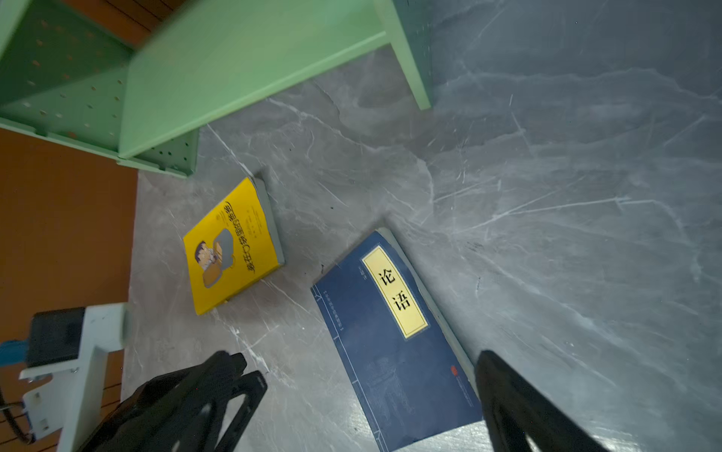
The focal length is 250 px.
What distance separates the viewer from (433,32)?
0.31 metres

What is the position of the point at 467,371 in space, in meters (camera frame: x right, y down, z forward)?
(0.104, 0.128, 0.228)

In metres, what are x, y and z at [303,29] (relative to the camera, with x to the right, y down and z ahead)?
(-0.047, -0.170, 0.243)

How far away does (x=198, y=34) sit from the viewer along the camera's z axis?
1.124 ft

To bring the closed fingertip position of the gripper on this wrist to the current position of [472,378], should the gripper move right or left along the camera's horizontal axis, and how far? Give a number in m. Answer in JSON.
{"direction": "right", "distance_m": 0.109}

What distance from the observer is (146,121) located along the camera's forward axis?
38.7cm

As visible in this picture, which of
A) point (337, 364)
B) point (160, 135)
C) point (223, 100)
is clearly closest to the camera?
point (223, 100)

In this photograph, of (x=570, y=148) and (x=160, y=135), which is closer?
(x=570, y=148)

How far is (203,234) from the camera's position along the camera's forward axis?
0.46 meters

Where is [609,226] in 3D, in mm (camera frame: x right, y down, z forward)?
(215, 6, 211)

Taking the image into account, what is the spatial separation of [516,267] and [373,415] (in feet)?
0.69

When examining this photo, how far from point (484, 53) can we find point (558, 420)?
1.055 feet

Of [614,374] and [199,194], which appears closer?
[614,374]

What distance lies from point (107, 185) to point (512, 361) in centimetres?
90.8

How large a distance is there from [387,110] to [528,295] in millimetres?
248

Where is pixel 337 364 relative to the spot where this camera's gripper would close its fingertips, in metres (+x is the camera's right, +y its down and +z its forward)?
(-0.018, 0.119, 0.223)

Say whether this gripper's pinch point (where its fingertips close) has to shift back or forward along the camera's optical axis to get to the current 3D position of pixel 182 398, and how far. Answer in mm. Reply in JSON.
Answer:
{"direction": "back", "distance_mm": 24}

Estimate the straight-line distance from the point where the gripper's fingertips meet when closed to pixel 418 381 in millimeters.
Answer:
199

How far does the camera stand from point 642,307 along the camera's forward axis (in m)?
0.20

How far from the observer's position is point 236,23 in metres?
0.30

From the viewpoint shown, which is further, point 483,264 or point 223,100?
point 223,100

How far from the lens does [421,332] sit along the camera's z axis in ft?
0.84

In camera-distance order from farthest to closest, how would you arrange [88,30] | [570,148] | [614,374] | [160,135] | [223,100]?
[88,30], [160,135], [223,100], [570,148], [614,374]

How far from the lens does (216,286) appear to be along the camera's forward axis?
1.401ft

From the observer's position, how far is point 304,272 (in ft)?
1.18

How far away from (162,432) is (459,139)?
30.3 cm

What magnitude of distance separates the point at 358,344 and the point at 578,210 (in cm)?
25.0
